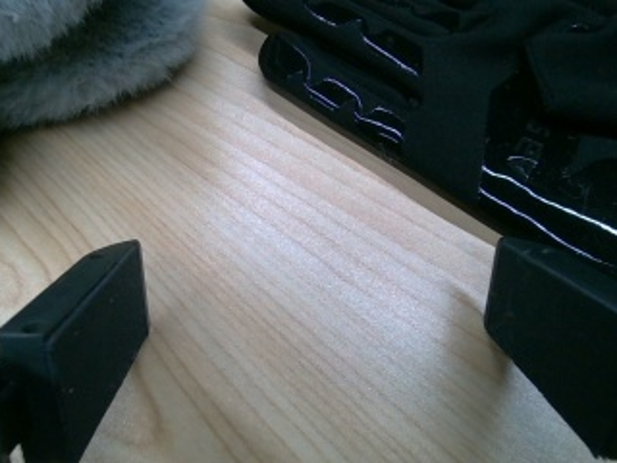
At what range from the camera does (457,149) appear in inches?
4.53

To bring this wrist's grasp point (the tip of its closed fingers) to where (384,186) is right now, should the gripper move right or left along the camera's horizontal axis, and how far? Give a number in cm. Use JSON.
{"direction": "right", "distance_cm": 2.1}

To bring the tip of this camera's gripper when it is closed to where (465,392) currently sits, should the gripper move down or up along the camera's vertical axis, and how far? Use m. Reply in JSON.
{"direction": "down", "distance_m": 0.030}

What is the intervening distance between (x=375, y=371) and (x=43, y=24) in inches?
4.60

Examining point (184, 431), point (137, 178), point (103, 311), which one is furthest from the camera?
point (137, 178)

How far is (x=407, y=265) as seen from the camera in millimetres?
112

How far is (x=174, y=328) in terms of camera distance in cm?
10.0

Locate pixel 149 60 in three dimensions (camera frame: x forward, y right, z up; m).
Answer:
(0.126, -0.049, 0.053)

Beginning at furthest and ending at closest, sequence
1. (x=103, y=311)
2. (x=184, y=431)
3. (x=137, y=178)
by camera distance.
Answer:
(x=137, y=178) → (x=184, y=431) → (x=103, y=311)

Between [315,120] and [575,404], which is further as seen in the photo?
[315,120]

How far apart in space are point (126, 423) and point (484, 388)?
0.08m

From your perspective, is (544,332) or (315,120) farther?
(315,120)

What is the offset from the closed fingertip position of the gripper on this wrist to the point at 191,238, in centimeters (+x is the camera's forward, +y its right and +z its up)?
(-0.1, -3.2, 0.5)

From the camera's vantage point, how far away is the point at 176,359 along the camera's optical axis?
0.10 metres

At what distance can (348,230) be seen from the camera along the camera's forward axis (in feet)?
0.38

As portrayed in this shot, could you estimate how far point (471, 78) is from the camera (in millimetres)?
123

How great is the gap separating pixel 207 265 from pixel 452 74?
0.288 ft

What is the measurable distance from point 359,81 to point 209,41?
0.201 feet

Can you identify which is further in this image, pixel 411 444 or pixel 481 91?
pixel 481 91

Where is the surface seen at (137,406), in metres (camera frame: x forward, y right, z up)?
(0.091, -0.038, -0.039)

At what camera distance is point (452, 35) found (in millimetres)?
130

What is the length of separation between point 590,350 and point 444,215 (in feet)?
0.19

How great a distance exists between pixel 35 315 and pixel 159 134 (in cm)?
8.2

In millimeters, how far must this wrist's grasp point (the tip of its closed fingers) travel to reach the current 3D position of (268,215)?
17

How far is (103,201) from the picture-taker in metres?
0.12

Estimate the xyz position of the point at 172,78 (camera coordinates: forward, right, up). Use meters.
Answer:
(0.139, -0.046, 0.052)

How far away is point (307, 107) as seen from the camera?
13.6cm
